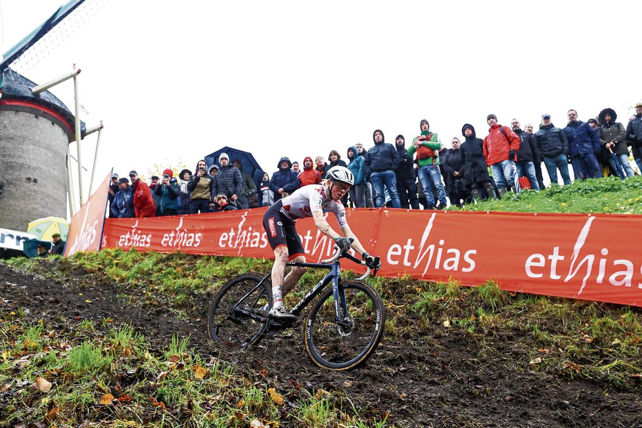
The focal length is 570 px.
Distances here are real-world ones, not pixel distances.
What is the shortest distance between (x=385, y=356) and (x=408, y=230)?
381 centimetres

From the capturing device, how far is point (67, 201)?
40403mm

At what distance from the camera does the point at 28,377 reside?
5314 mm

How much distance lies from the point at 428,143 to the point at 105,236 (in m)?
10.4

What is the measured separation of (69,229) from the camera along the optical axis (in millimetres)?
21677

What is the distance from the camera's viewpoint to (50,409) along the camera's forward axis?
185 inches

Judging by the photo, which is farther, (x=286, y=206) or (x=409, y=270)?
(x=409, y=270)

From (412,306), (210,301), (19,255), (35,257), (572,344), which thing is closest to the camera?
(572,344)

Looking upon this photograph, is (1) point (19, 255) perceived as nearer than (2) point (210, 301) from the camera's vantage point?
No

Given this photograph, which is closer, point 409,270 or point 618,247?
point 618,247

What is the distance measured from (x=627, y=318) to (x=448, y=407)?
3484mm

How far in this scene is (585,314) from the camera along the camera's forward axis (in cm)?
808

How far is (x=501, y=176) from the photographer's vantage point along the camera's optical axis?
49.6 ft

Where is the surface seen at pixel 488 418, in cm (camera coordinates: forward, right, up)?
(554, 164, -200)

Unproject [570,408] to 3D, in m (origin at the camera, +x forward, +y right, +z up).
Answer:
(5.97, 2.63, -2.05)

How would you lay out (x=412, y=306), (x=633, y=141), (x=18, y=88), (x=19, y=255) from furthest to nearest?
(x=18, y=88), (x=19, y=255), (x=633, y=141), (x=412, y=306)

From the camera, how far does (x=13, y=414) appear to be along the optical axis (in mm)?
4613

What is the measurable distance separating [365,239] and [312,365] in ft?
16.0

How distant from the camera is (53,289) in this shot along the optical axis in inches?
444

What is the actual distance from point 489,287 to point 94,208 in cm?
1383

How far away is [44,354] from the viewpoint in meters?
5.87

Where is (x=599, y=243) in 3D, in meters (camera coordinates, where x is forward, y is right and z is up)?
(8.47, 4.15, -0.45)

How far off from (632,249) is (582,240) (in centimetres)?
71
